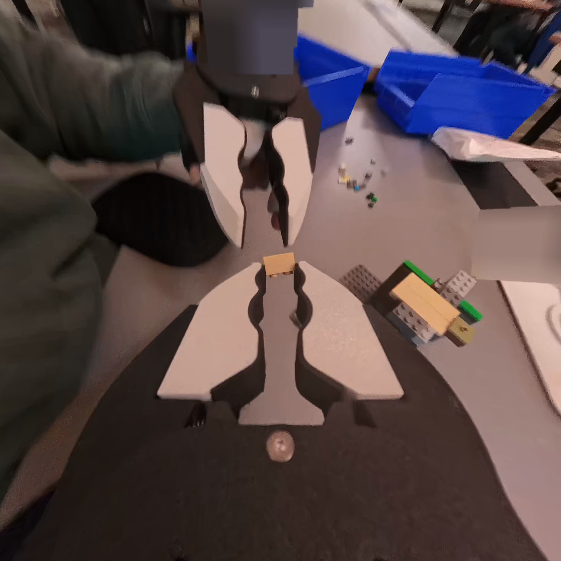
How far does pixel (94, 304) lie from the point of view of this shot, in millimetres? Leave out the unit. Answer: 228
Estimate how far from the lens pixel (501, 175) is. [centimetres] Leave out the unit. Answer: 49.3
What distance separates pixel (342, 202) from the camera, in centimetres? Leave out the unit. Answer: 38.5
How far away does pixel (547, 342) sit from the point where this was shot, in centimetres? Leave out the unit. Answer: 28.5
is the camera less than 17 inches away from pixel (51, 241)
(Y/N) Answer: Y
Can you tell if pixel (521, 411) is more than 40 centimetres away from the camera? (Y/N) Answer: N
